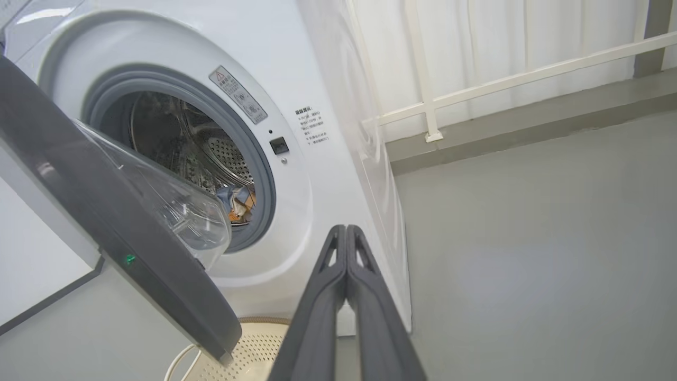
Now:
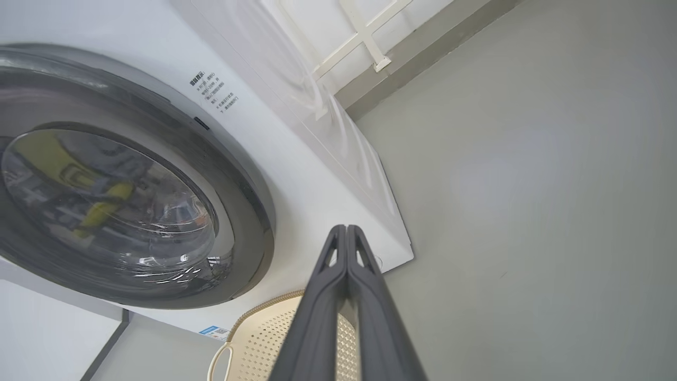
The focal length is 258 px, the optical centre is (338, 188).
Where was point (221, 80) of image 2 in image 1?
[322, 120]
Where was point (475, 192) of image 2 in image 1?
[488, 293]
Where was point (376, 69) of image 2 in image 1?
[427, 139]
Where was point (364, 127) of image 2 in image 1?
[401, 185]
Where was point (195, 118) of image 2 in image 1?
[281, 138]
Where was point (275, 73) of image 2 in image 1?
[358, 123]
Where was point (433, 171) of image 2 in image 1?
[452, 256]
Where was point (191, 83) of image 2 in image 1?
[296, 112]
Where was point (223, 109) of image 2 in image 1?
[311, 142]
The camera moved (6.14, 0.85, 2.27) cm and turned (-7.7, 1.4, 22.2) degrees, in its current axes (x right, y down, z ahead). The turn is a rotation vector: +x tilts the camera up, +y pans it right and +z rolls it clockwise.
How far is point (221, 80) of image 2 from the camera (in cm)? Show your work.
Match in image 1: (322, 120)
Lens distortion: small
With the camera's turn undone = (322, 120) rotated by (7.7, -1.4, -22.2) degrees = (282, 95)
Parallax in x = 282 - 221 = 61 px
Pixels from centre = 282 - 338 = -56 px
Depth = (focal length × move right - pixels from centre × move ahead) / parallax = (258 × 6.14 - (-56) × 2.27) / 61 = (1584.12 - (-127.12)) / 61 = 1711.24 / 61 = 28.1 cm
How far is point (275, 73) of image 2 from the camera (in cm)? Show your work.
Match in image 1: (358, 123)
Lens distortion: small
With the camera's turn undone = (358, 123) rotated by (7.7, -1.4, -22.2) degrees = (319, 84)
Parallax in x = 319 - 275 = 44 px
Pixels from centre = 319 - 338 = -19 px
Depth = (focal length × move right - pixels from centre × move ahead) / parallax = (258 × 6.14 - (-19) × 2.27) / 44 = (1584.12 - (-43.13)) / 44 = 1627.25 / 44 = 37.0 cm
